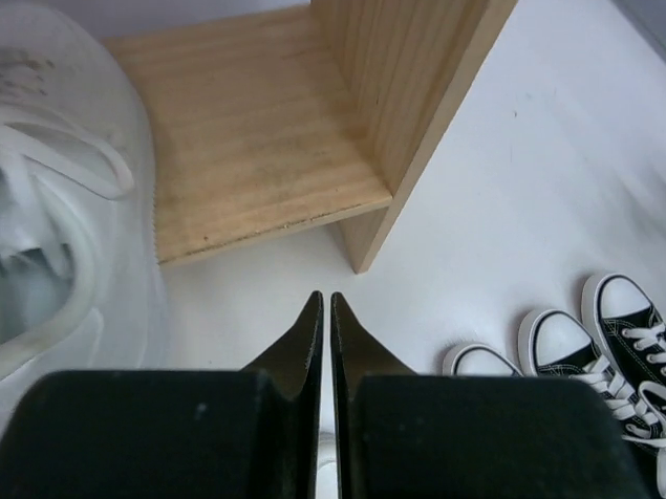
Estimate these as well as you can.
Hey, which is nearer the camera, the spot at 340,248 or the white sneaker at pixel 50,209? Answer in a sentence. Comparing the spot at 340,248 with the white sneaker at pixel 50,209, the nearer to the camera is the white sneaker at pixel 50,209.
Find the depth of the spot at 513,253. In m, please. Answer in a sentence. The estimated depth of the spot at 513,253 from the camera is 0.530 m.
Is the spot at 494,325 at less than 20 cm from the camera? Nope.
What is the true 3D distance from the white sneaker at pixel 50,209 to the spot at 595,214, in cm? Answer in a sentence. The segment joining the white sneaker at pixel 50,209 and the spot at 595,214 has a length of 61.5 cm.
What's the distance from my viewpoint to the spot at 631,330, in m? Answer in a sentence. The spot at 631,330 has a depth from the camera of 0.455 m.
